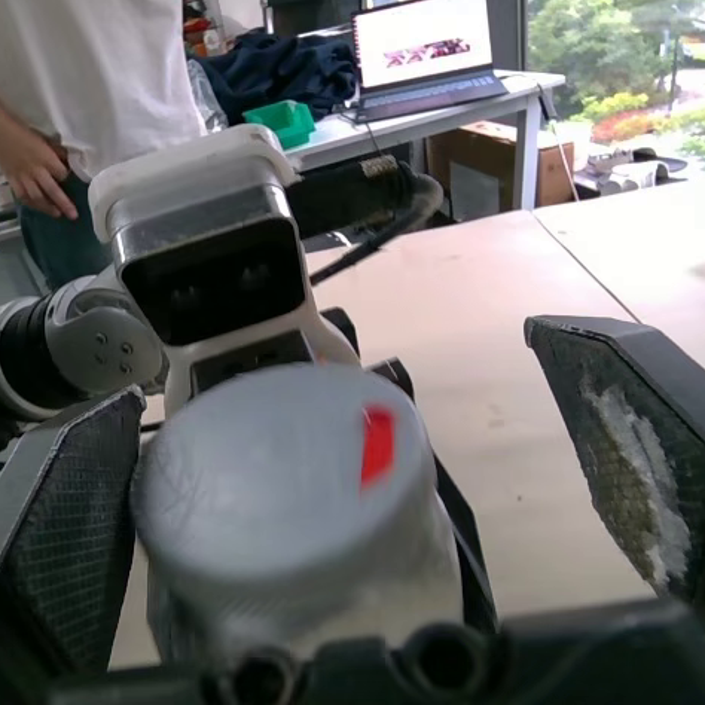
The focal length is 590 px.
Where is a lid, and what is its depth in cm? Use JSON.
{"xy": [283, 482], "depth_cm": 8.5}
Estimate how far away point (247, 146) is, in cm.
14.2
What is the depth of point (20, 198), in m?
0.852
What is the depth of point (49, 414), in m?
0.300
